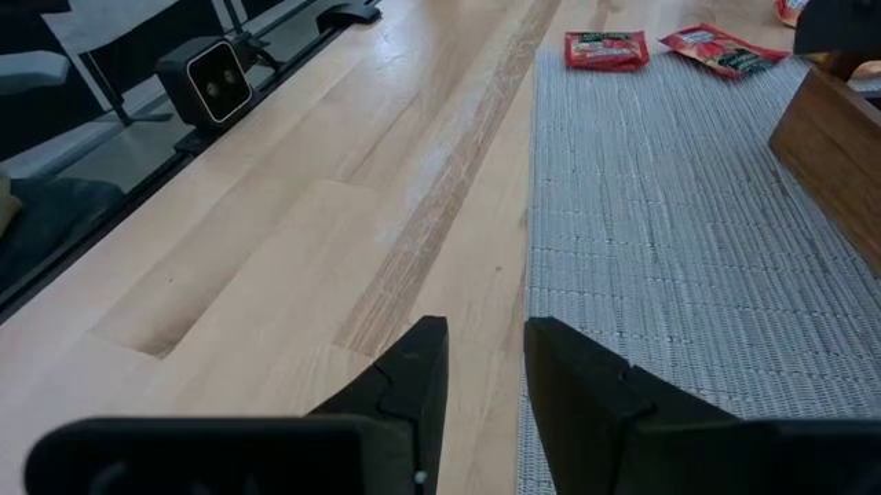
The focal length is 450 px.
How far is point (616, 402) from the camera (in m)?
0.06
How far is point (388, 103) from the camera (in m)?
0.34
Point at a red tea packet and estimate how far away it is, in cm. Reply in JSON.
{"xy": [613, 52], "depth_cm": 35.4}
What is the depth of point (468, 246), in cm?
23.7
